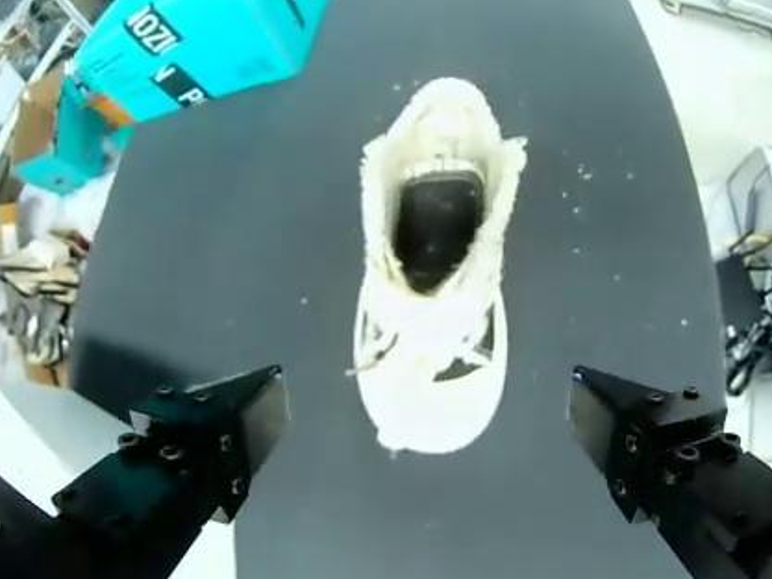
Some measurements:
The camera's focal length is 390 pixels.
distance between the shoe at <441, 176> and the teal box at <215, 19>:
297 millimeters
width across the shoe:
71 millimeters
